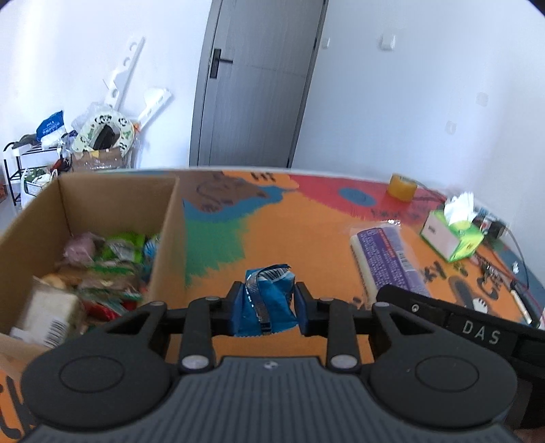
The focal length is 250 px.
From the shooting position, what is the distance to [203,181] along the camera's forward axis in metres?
0.479

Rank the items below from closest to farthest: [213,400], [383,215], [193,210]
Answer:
[213,400], [193,210], [383,215]

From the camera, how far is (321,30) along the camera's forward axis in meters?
1.505

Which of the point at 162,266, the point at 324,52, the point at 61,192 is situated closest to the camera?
the point at 162,266

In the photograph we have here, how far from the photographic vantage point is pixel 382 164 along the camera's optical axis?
1.168 m

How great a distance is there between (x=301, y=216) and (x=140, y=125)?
5.024ft

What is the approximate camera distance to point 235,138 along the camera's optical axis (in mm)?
1883

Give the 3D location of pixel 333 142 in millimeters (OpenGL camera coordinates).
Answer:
(416, 560, -1557)

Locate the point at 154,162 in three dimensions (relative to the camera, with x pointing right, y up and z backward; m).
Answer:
(-0.886, 0.502, -1.765)

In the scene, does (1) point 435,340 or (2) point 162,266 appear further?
(2) point 162,266

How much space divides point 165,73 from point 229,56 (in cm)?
46.4

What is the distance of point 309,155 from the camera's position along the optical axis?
184.6 centimetres

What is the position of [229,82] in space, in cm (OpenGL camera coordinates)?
(-29.3, 105.1, -161.1)

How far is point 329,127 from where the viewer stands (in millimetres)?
1583

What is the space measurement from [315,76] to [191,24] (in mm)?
1008

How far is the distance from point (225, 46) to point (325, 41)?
0.742 metres

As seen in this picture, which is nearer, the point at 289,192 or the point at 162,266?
the point at 162,266

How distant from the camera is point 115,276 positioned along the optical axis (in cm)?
19.7

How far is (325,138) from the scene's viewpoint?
1.640 m

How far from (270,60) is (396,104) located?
1.055 metres

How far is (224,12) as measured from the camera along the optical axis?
1268mm

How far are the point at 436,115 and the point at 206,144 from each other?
5.162 feet

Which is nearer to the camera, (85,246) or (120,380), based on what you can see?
(120,380)
